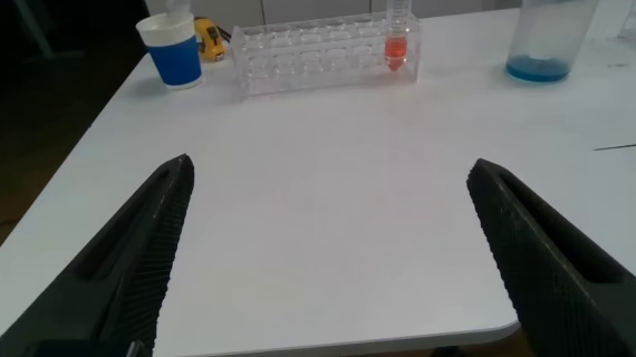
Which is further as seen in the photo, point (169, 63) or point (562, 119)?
point (169, 63)

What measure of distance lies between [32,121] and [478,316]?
2625 mm

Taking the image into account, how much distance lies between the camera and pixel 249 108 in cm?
46.2

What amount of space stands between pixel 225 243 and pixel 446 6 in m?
1.17

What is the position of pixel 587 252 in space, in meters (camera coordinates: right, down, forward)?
(0.060, 0.017, 0.083)

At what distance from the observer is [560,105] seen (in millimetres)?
420

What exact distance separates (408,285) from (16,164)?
86.68 inches

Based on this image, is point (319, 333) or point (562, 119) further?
point (562, 119)

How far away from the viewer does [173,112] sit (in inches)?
18.53

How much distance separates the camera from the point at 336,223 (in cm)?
30.3

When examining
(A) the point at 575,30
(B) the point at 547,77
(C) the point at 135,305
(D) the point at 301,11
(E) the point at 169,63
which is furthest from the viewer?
(D) the point at 301,11

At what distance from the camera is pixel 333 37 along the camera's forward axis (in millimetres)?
455

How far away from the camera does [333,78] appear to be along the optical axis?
48.3 centimetres

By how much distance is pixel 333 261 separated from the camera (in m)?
0.27

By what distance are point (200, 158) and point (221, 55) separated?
27.9 cm

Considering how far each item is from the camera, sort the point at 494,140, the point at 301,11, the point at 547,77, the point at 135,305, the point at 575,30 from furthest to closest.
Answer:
the point at 301,11
the point at 547,77
the point at 575,30
the point at 494,140
the point at 135,305

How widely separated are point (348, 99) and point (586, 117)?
0.844 feet

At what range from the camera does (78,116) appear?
2079mm

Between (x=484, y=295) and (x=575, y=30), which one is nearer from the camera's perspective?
(x=484, y=295)

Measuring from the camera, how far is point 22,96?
2.33m

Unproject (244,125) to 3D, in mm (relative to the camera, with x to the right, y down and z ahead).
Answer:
(-88, -64, 431)

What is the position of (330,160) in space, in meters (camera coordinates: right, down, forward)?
(0.013, -0.019, 0.369)

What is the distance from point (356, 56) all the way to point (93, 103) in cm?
228.7
